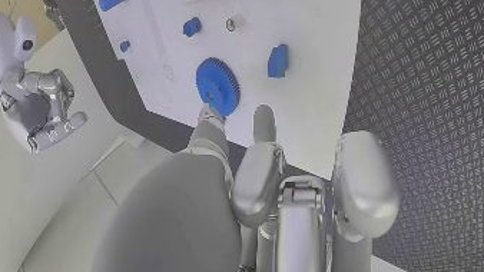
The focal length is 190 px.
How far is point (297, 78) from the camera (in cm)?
16.5
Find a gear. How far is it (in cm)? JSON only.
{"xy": [216, 83], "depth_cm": 21.3}
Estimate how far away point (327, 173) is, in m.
0.21
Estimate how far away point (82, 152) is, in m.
1.34
